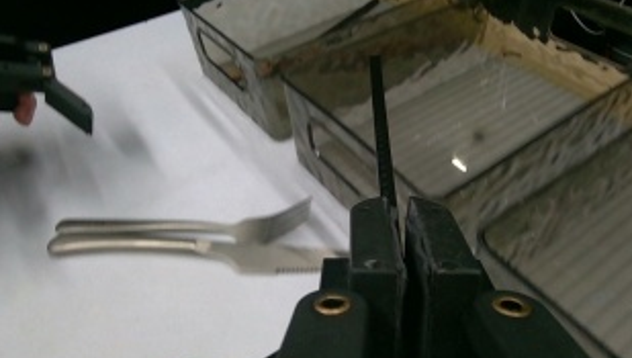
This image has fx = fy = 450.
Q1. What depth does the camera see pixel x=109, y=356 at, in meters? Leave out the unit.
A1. 0.26

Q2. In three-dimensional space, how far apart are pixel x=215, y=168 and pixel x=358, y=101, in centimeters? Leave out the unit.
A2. 13

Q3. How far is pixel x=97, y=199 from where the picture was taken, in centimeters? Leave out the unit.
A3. 35

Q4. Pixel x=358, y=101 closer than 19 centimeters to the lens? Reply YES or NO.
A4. NO

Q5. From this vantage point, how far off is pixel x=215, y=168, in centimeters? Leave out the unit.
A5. 36

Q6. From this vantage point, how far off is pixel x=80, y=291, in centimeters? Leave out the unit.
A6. 29

